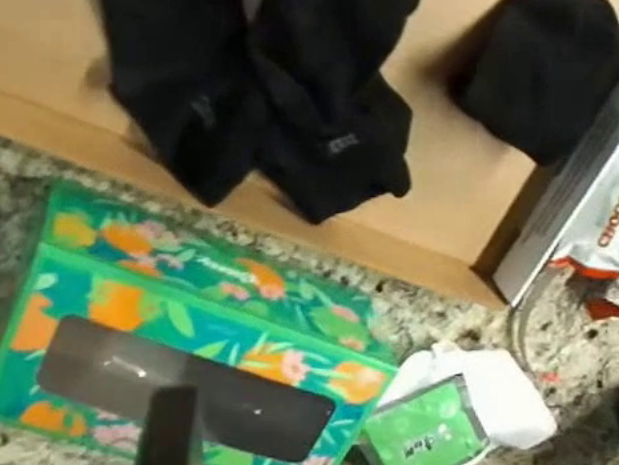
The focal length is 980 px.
From the look of it, the surface at (569, 255) is 25.9 inches from the camera.
The segment joining the surface at (569, 255) and the surface at (164, 77) has a length of 11.4 inches.
Weighing the surface at (582, 17) against the surface at (397, 396) for camera distance, the nearer is the surface at (582, 17).
distance from the surface at (260, 140) to the surface at (127, 28) is roughly 3.8 inches
The depth at the surface at (127, 28) is 22.1 inches.
Relative to the camera, the surface at (164, 77) sits at a depth of 22.6 inches.
From the viewpoint of this photo, the surface at (546, 211) is 25.5 inches away.
